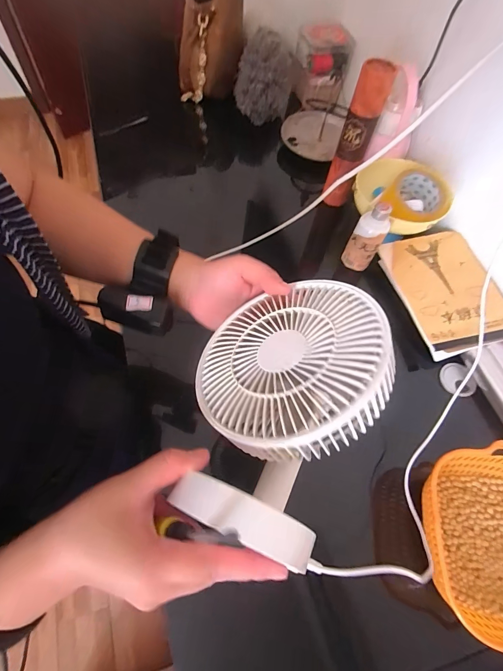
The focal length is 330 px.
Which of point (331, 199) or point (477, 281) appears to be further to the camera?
point (331, 199)

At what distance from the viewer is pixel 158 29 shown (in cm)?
104.3

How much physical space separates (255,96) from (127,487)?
897 millimetres

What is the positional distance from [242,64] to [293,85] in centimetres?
16.8

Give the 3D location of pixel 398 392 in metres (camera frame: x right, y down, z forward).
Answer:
(0.266, 0.109, 0.601)

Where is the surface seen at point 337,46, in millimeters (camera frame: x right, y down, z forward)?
(202, -686, 863)

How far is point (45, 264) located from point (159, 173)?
3.183ft

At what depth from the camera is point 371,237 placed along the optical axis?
22.80 inches

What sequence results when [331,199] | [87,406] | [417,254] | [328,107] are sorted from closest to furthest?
1. [87,406]
2. [417,254]
3. [331,199]
4. [328,107]

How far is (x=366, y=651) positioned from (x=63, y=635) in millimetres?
935

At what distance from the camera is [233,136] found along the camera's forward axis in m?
0.950

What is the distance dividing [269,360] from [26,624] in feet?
0.780

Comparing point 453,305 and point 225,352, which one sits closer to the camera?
point 225,352

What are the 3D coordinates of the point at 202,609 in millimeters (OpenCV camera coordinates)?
(-71, 390, 430)

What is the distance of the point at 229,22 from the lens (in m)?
0.799

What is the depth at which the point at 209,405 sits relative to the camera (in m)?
0.244

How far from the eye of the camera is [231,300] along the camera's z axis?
0.312 m

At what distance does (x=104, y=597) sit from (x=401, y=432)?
3.079ft

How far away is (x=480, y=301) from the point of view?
1.846 feet

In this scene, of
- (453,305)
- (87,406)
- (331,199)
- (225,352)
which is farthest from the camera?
(331,199)

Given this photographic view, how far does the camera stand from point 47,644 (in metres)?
0.819

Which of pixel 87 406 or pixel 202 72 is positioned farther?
pixel 202 72

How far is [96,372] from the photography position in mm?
426
